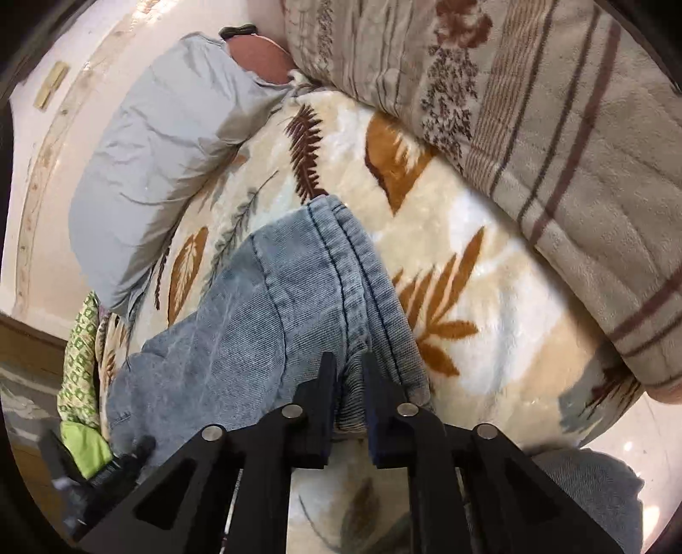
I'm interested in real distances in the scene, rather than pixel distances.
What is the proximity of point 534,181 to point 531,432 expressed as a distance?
0.13 metres

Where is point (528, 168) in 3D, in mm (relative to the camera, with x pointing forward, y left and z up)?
(97, -94, 63)

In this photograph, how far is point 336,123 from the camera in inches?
10.83

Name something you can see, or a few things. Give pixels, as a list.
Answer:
- striped quilt [554,149]

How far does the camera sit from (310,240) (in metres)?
0.17

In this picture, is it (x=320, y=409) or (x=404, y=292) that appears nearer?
(x=320, y=409)

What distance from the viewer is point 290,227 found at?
0.578 ft

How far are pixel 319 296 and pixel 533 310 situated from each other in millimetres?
121

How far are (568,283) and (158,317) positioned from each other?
0.54 m

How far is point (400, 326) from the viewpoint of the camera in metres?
0.13

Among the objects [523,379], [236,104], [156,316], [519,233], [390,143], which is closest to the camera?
[523,379]

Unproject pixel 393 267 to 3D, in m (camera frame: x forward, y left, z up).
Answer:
(0.169, -0.032, 0.016)

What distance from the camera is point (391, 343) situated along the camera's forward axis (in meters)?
0.13

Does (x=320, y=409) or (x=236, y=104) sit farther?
(x=236, y=104)

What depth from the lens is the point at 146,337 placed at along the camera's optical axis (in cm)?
39.6

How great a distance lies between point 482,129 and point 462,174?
0.150ft

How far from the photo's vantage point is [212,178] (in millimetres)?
420

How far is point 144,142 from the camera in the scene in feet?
1.11
